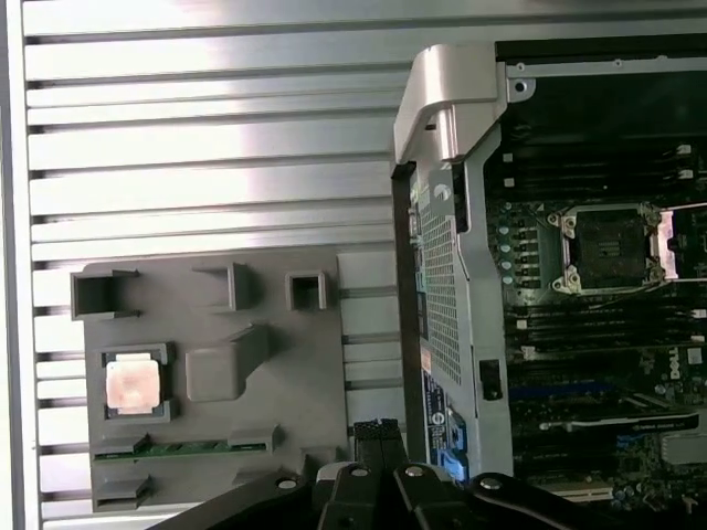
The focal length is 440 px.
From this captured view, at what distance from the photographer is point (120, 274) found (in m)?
0.35

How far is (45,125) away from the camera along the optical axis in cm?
38.3

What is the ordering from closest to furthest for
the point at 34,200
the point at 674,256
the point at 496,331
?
the point at 496,331 → the point at 674,256 → the point at 34,200

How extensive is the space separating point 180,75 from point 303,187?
14.8cm

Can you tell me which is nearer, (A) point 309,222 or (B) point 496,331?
(B) point 496,331

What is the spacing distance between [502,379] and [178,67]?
368 millimetres

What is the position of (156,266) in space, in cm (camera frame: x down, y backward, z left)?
(-0.2, -37.4, 16.7)

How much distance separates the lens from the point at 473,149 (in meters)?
0.22

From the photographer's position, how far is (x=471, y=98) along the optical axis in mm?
216

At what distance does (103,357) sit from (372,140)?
0.29 metres

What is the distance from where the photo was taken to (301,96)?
0.39 metres

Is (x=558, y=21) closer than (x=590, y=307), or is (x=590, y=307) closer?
(x=590, y=307)

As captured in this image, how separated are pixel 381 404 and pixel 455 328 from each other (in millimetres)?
163

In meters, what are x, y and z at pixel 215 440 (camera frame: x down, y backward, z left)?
(0.144, -0.368, 0.114)

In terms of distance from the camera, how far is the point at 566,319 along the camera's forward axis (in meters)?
0.36

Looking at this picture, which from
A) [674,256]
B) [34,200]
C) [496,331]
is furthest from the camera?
[34,200]

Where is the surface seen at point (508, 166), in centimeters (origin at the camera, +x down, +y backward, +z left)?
(-8.4, -35.3, -12.7)

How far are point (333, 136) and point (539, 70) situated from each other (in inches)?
7.95

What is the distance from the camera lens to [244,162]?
1.260ft

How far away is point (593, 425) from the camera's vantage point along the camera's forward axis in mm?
293

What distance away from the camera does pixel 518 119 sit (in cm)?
30.3

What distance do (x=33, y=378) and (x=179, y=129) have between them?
0.820 feet

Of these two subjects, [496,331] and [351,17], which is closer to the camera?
[496,331]
